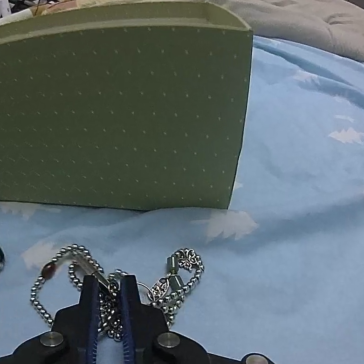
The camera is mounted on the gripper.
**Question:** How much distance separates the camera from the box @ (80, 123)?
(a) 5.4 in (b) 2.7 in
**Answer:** (a)

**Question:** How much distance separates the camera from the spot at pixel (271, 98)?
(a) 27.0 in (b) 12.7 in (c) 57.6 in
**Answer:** (b)

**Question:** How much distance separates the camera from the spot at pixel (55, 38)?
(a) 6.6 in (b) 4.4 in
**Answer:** (b)

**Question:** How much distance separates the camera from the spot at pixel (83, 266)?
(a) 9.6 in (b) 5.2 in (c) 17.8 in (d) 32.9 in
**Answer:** (b)

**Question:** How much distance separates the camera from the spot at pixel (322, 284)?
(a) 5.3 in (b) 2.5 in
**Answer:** (a)

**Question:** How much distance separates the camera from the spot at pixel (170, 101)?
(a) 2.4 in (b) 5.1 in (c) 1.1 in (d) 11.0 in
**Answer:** (b)

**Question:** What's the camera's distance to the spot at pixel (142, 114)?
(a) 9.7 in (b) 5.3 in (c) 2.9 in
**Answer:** (b)

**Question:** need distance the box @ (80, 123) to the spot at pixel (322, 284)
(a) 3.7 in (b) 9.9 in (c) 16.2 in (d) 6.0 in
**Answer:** (d)

